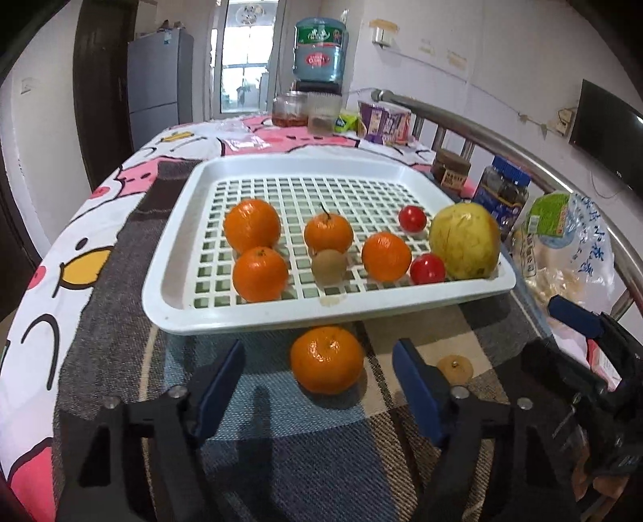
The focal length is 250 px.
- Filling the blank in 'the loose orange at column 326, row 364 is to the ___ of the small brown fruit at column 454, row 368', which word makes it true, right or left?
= left
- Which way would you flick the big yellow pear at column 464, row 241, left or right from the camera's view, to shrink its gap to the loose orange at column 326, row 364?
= left
